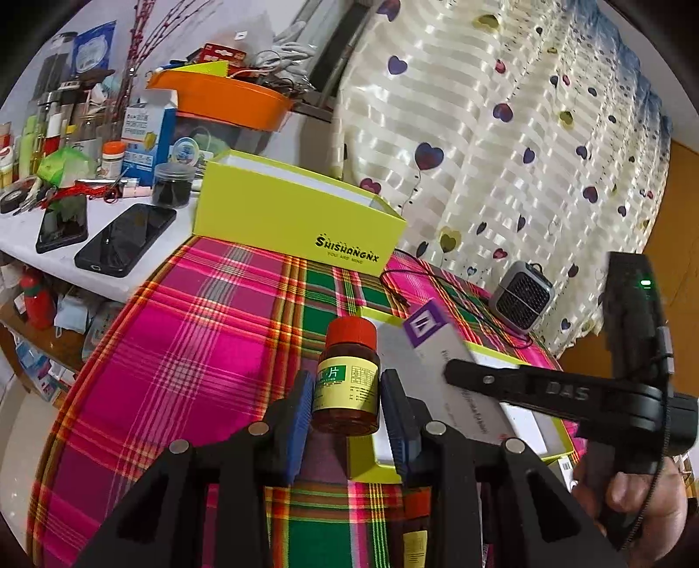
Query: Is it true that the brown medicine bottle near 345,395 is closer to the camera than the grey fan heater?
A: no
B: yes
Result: B
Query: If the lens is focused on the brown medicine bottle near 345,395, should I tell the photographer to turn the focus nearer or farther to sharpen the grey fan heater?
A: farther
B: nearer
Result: A
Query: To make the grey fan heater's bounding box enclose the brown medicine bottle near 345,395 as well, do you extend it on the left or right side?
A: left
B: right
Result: A
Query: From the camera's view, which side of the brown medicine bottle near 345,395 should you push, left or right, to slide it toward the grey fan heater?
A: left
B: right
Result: A
